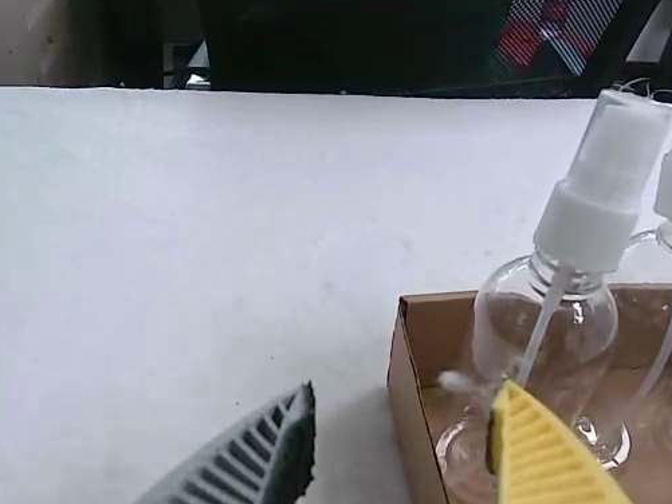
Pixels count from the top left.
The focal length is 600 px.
Q: Need to know if pixel column 464, row 69 is further from the camera than pixel column 562, row 129.
A: yes
Q: Depth to pixel column 90, row 433, please. I need it in centimetres.
A: 24.7
Q: What distance is pixel column 235, row 16 from the camera at, in centimetres?
A: 59.8
Q: Measure pixel column 16, row 274 to pixel column 464, row 69, straight line. I need it in centimetres.
A: 48.0
Q: Verify: pixel column 592, row 82 has smaller depth from the camera than pixel column 431, row 219.
A: no
Q: Could you work out the distance between pixel column 562, row 129 and pixel column 235, row 16, in centimetres?
A: 33.8
Q: Tell me if pixel column 16, row 274 is beyond 15 cm from the camera.
A: yes
